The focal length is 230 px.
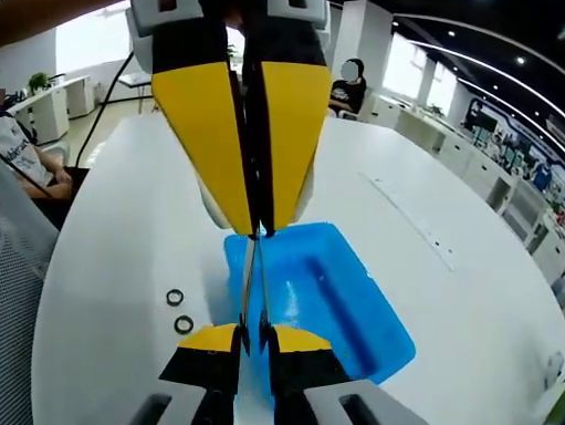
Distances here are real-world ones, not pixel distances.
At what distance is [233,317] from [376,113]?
3764 millimetres

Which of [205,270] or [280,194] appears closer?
[280,194]

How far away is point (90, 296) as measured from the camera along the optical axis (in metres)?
0.17

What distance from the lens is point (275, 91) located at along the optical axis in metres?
0.06

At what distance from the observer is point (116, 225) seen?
250 mm

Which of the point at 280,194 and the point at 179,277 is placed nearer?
the point at 280,194

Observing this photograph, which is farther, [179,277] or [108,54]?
[108,54]

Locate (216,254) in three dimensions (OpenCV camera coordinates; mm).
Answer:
(-75, 47, 255)

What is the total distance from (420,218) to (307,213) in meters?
0.25

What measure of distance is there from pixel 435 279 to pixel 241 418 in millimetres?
313

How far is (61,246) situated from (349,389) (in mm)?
335

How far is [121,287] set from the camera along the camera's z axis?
0.19 metres

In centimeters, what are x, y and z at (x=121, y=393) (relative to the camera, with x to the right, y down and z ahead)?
(-12.5, 14.6, 11.1)

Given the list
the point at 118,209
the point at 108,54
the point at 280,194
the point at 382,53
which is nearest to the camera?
the point at 280,194

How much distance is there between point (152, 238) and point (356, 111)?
7.498 feet

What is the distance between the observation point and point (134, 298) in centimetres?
18.5

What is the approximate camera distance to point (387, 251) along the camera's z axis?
316 millimetres

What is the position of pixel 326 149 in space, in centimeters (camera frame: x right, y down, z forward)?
(11.3, -15.8, 57.2)

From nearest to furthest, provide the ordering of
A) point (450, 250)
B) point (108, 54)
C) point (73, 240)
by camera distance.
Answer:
point (73, 240), point (450, 250), point (108, 54)

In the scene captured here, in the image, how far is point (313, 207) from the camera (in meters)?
0.36

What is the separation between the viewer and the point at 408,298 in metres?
0.26

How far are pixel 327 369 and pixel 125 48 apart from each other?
15.656 feet

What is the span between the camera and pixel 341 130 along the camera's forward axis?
763 mm
